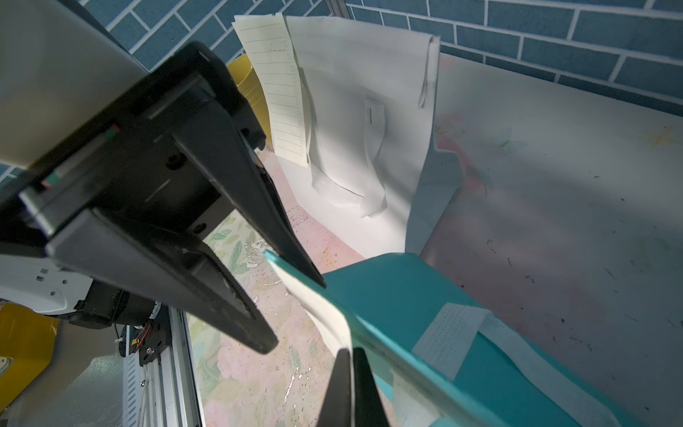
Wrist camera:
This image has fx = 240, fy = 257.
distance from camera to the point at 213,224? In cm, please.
13.0 centimetres

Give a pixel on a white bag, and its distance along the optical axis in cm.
362,111, 19.5 centimetres

